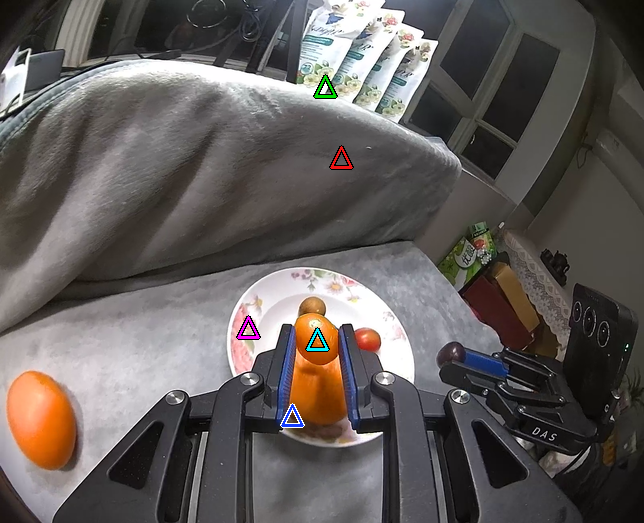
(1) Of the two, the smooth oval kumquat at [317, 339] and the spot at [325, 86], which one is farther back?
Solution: The spot at [325, 86].
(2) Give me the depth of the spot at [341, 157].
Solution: 23.8 centimeters.
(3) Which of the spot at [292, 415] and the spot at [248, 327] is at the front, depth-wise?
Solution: The spot at [292, 415].
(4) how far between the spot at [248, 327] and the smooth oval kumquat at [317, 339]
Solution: 10.1 centimeters.
